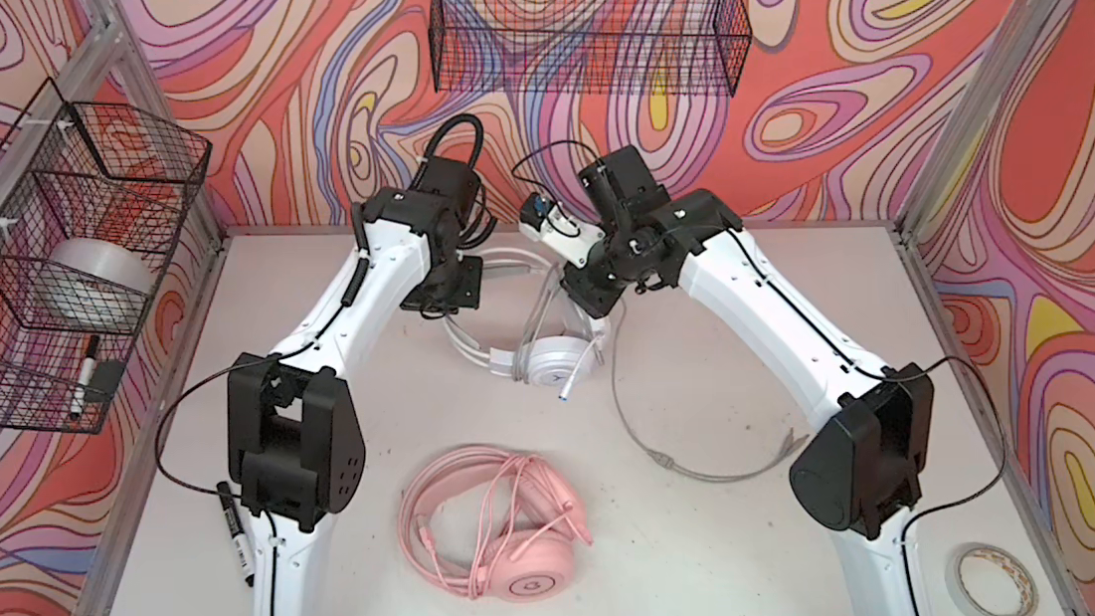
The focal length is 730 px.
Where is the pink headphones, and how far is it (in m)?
(545, 525), 0.774 m
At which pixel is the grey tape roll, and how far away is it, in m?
(94, 282), 0.712 m
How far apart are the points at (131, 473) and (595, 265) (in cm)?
70.6
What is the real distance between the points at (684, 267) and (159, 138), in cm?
64.3
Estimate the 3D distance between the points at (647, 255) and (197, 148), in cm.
56.9
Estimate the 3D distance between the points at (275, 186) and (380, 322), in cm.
68.0
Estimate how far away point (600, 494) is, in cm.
93.6
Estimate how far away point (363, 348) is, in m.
0.609
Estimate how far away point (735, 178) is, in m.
1.231
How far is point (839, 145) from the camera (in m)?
1.181
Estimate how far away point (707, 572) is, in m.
0.869
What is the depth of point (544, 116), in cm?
112.8
